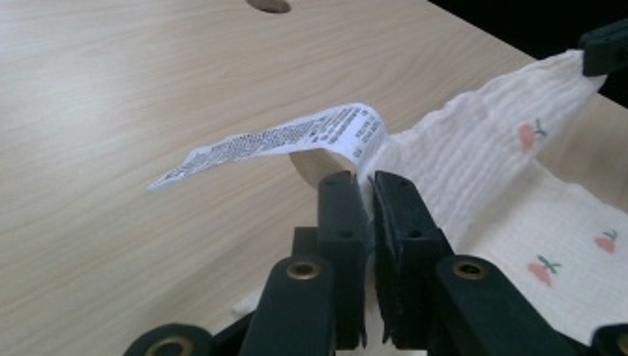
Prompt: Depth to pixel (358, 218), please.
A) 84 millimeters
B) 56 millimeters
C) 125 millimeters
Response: A) 84 millimeters

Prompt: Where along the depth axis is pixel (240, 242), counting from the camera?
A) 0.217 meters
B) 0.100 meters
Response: A) 0.217 meters

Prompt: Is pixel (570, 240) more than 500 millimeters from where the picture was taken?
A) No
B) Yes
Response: A) No

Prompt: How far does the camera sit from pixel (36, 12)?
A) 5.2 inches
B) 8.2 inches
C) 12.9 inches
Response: C) 12.9 inches

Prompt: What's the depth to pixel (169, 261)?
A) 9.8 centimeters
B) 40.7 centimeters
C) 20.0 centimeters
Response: C) 20.0 centimeters

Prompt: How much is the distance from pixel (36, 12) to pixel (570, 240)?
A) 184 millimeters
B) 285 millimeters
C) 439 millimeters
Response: C) 439 millimeters

